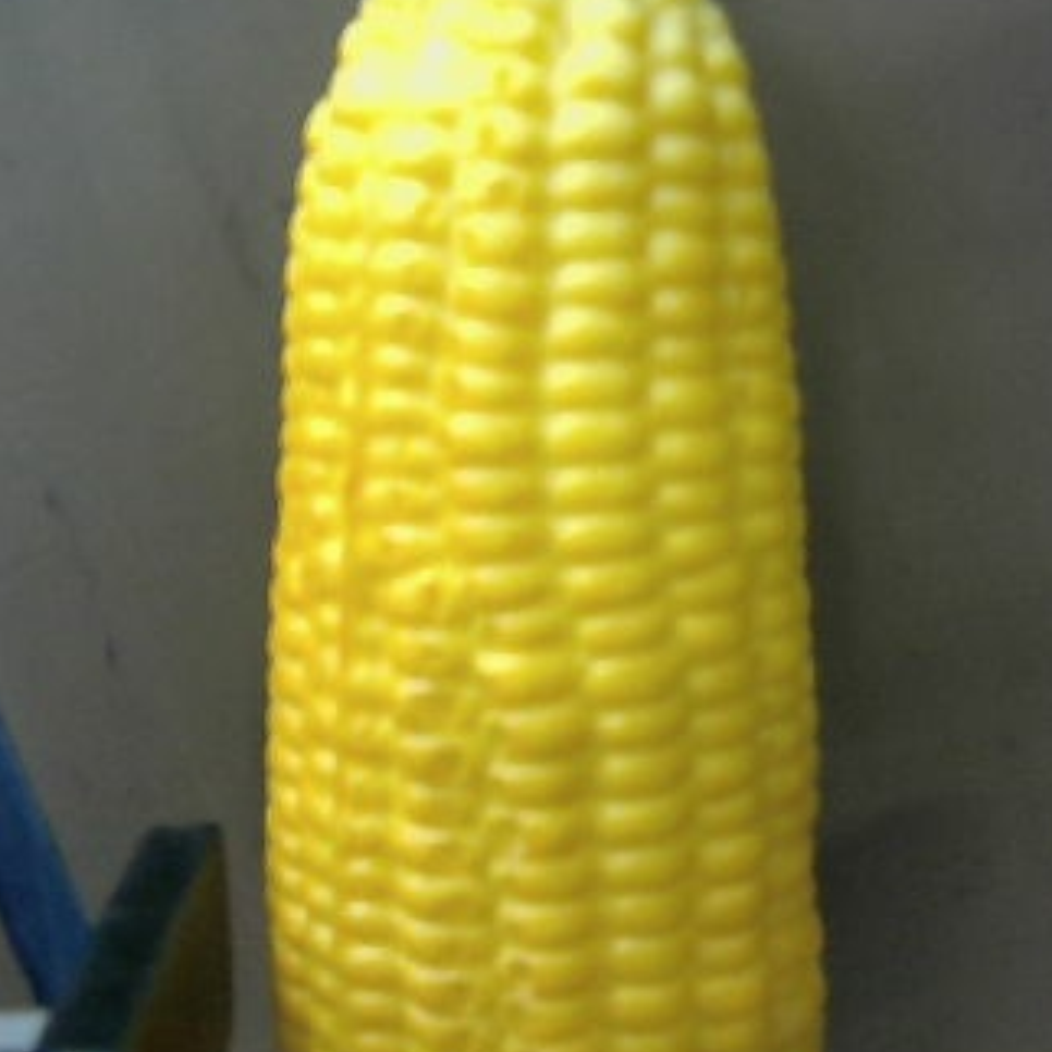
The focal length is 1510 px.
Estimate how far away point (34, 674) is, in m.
0.168
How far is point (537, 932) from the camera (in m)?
0.120
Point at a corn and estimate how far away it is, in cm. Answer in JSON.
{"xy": [543, 726], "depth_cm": 11.9}
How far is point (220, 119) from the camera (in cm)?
15.4
